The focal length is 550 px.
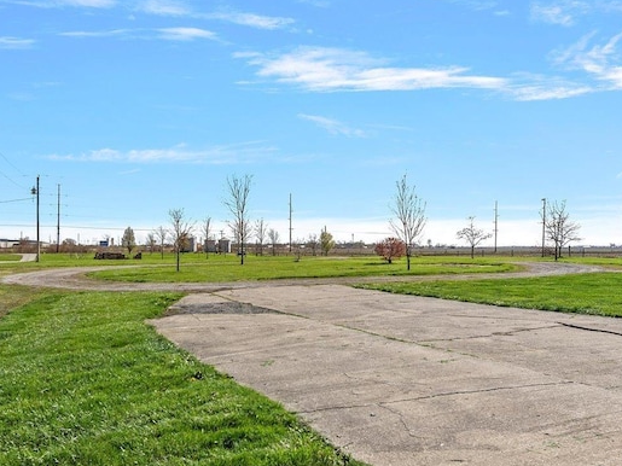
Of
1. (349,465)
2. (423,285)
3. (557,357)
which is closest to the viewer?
(349,465)

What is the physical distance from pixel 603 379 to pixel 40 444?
5.66 metres

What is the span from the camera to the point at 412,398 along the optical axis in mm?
5217

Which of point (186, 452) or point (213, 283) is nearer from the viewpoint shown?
point (186, 452)

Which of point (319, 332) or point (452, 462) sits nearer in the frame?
point (452, 462)

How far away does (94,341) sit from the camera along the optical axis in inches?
379

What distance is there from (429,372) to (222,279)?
20757 mm

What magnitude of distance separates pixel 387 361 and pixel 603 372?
248 cm

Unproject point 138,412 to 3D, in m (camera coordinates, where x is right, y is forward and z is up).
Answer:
(-1.65, 5.20, -1.71)

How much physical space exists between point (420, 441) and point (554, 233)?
59.6m

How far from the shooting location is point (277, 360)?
287 inches

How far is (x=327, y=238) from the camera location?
244ft

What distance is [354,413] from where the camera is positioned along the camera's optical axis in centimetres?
483

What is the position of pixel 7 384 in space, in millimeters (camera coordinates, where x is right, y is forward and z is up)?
(-3919, 7047, -1961)

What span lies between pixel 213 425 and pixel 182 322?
7108 millimetres

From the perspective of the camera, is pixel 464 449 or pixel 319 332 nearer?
pixel 464 449

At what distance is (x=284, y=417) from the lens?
15.4 ft

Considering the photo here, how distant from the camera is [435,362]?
22.5ft

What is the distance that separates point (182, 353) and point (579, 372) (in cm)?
521

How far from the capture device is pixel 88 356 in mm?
8206

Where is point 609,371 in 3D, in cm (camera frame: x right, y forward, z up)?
(346, 638, -161)

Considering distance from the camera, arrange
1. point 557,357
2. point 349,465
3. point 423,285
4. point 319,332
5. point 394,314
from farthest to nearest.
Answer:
point 423,285 → point 394,314 → point 319,332 → point 557,357 → point 349,465

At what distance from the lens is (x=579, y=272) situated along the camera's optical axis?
2914 cm
